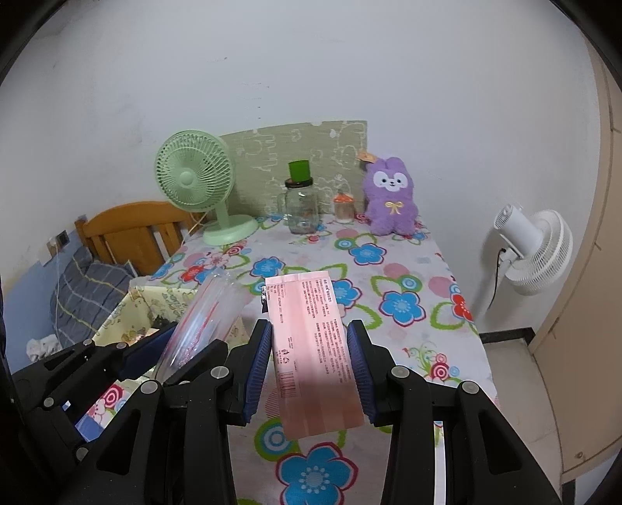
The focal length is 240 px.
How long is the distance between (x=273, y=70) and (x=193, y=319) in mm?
680

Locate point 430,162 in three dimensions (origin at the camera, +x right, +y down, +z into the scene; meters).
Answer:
(0.352, -0.302, 0.586)

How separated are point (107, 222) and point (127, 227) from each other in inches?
6.37

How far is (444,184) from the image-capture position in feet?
2.01

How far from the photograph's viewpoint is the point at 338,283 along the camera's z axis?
0.44 metres

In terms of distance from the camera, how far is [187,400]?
0.07m

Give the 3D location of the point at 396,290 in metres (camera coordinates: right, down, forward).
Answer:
(0.157, 0.043, 0.410)

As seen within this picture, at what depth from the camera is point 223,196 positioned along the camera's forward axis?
54.0cm

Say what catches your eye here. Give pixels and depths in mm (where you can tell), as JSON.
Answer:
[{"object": "pink printed pack", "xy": [311, 342], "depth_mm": 115}, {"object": "clear pack", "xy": [206, 318]}]

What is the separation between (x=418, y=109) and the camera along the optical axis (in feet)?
1.66

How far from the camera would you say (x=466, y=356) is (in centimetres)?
27.3

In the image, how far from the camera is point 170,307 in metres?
0.33

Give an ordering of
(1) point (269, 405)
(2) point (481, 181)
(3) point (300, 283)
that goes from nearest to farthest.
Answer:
(3) point (300, 283), (1) point (269, 405), (2) point (481, 181)

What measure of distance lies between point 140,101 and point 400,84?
865mm

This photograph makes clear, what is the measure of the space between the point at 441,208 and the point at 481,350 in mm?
516

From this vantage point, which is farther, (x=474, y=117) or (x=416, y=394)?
(x=474, y=117)

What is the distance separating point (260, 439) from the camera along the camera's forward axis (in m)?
0.22

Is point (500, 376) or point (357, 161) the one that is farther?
point (500, 376)
